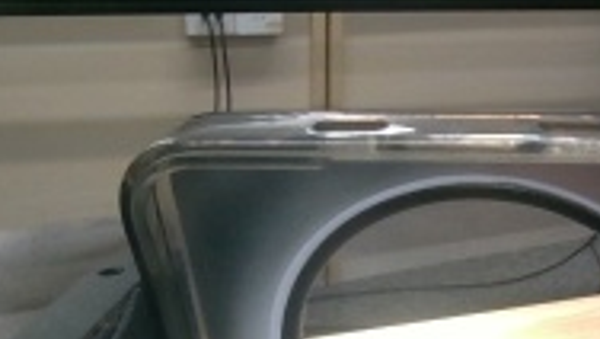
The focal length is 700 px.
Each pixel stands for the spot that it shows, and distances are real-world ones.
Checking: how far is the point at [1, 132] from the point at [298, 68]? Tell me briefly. Somewhere around 0.54 meters.
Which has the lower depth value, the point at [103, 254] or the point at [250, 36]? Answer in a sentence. The point at [250, 36] is closer to the camera.
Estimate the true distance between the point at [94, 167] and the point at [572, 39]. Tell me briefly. 1.04 meters or so.
